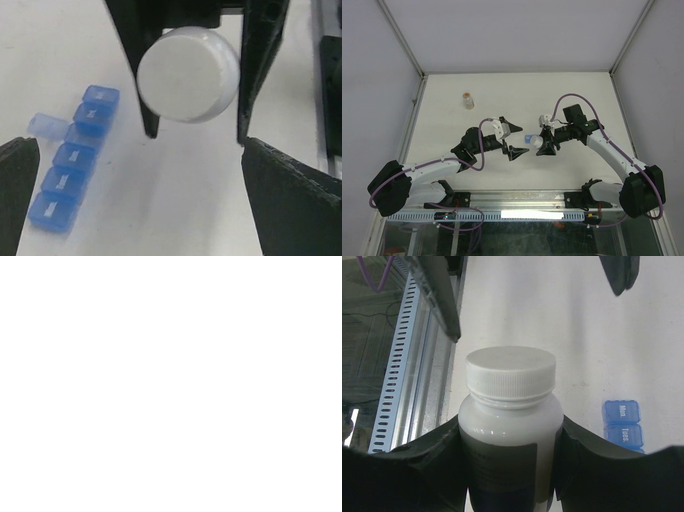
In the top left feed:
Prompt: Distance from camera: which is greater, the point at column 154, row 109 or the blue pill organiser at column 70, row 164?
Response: The blue pill organiser at column 70, row 164 lies farther out.

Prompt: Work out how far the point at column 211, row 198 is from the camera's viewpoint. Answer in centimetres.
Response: Its depth is about 35.5 centimetres.

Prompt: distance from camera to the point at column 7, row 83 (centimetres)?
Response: About 43.0 centimetres from the camera.

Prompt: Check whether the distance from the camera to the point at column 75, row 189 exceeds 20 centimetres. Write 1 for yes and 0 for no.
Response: 1

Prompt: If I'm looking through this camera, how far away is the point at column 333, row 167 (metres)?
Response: 0.387 metres from the camera.

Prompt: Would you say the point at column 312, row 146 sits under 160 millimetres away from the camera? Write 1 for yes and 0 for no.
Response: 0

